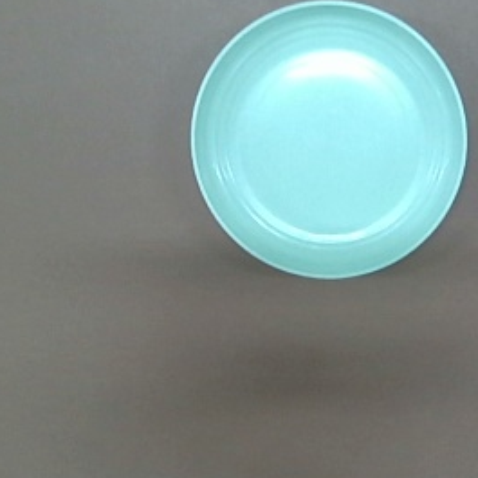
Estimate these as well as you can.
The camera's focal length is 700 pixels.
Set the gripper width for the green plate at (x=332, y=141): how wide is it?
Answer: 19.8cm
